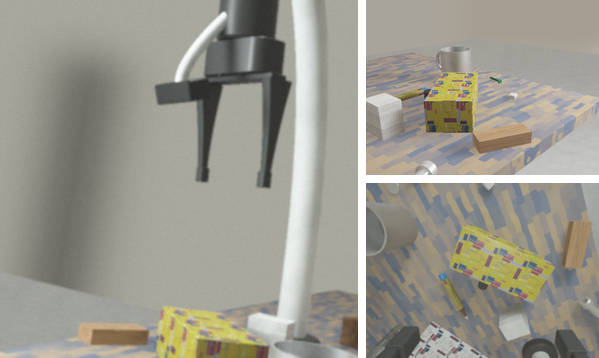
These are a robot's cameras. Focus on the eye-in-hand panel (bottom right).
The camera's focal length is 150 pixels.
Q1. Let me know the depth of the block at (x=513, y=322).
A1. 288 mm

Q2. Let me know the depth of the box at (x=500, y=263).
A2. 252 mm

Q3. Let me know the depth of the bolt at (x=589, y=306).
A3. 287 mm

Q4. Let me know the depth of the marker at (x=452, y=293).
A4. 338 mm

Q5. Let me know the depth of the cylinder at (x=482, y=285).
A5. 291 mm

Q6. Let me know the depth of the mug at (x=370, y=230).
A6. 302 mm

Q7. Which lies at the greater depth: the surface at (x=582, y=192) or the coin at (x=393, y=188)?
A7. The coin at (x=393, y=188)

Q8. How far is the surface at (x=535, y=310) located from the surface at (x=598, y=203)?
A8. 1005 mm

